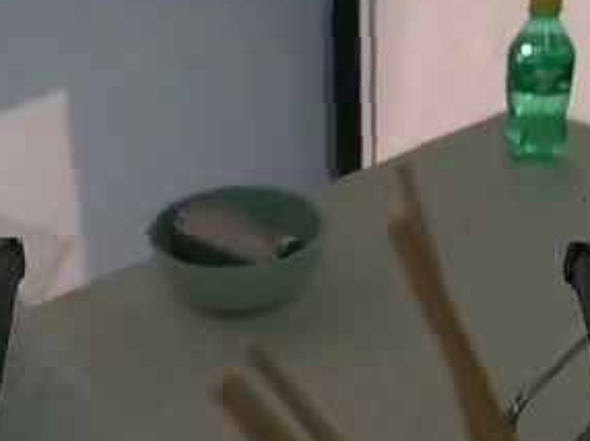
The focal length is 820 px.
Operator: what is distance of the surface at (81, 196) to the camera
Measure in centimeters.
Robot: ~83.6 centimeters
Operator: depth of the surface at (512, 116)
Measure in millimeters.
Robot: ~794 millimeters
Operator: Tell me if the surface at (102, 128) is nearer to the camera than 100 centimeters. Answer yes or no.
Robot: yes
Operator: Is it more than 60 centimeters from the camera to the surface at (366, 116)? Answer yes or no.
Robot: yes
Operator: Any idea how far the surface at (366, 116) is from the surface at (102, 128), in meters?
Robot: ~0.362 meters
